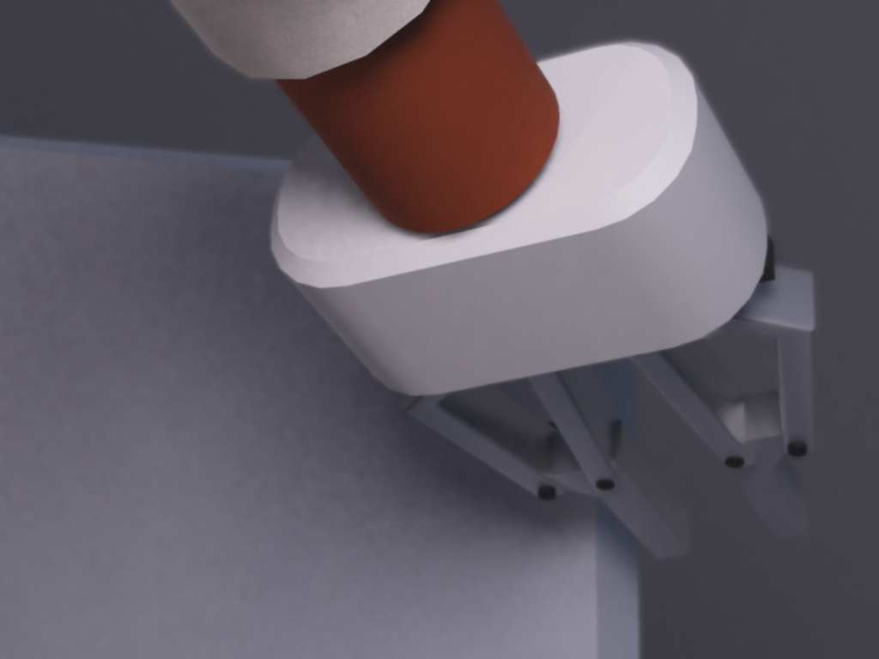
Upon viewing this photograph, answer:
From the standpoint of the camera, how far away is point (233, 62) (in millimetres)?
367

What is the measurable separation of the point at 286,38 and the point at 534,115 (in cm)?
6.2

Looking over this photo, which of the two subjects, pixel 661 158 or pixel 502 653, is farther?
pixel 502 653

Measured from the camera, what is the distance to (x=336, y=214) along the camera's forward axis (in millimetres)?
423

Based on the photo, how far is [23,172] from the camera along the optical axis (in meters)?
0.665

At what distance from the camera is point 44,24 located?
11.407ft

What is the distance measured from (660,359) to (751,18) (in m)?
2.238

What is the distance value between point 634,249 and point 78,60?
123.30 inches

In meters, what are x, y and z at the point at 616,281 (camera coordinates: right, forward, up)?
(0.034, 0.409, 0.009)

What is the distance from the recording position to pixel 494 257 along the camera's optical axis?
405mm

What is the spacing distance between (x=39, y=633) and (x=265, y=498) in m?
0.126

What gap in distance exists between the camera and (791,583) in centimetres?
275.2

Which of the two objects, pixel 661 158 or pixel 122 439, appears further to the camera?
pixel 122 439

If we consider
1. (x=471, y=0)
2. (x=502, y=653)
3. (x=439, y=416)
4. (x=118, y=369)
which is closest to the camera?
(x=471, y=0)

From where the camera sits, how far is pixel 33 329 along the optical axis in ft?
2.219

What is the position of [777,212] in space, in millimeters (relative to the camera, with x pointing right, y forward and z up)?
(426, 2660, 148)

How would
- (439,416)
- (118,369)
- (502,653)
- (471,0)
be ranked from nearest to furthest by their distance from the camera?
(471,0), (439,416), (502,653), (118,369)

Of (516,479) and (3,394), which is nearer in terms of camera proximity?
(516,479)

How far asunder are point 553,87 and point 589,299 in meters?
0.042

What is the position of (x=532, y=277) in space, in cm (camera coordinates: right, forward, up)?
(1.8, 41.0, 1.0)

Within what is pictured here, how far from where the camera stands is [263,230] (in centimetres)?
60.4

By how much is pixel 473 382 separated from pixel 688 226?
6.4 cm

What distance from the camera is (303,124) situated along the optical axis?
314.9cm
